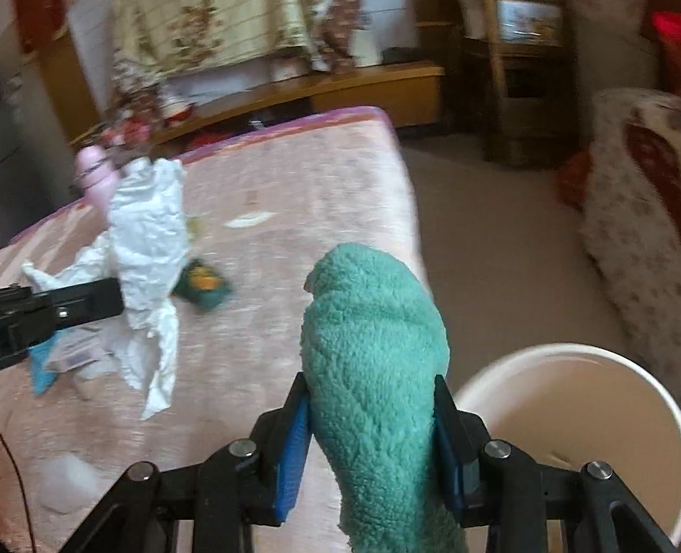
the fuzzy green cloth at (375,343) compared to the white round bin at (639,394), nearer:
the fuzzy green cloth
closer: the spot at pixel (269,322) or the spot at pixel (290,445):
the spot at pixel (290,445)
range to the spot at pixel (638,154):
435 mm
